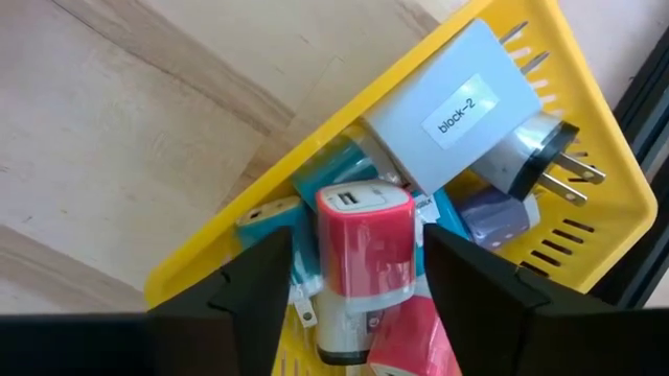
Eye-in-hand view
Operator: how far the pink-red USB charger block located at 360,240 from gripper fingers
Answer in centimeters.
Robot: 1.9
